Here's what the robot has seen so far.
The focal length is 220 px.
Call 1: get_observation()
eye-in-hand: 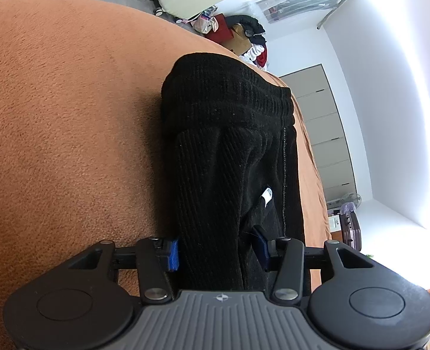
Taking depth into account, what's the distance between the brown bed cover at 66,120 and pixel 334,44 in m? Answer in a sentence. The Euclidean distance from the brown bed cover at 66,120 to pixel 334,44 measures 4.7 m.
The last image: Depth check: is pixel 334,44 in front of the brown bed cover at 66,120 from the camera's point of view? nope
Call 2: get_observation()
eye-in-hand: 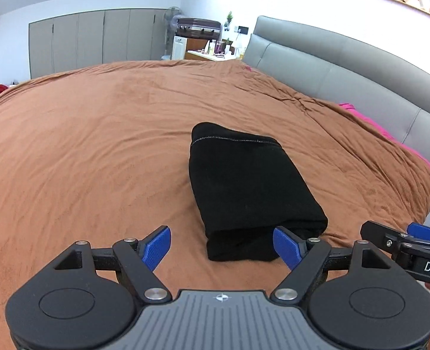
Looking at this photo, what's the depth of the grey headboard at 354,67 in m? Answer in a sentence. The estimated depth of the grey headboard at 354,67 from the camera is 1.3 m.
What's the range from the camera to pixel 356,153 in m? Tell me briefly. From the lens, pixel 356,153 is about 0.7 m away.
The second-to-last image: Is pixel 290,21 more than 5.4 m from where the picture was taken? nope
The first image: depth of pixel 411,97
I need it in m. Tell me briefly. The z-distance from the camera to pixel 411,97 is 2.0 m.
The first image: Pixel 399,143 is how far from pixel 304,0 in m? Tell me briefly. The distance of pixel 304,0 from pixel 399,143 is about 2.6 m.
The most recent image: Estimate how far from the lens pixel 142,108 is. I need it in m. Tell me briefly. Pixel 142,108 is at a depth of 0.7 m.
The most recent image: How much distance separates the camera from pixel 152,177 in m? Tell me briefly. The picture puts pixel 152,177 at a depth of 0.4 m.
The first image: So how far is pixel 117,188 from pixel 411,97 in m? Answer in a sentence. The real-world distance between pixel 117,188 and pixel 411,97 is approximately 3.4 m.
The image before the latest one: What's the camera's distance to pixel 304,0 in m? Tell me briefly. From the lens, pixel 304,0 is about 2.0 m away.
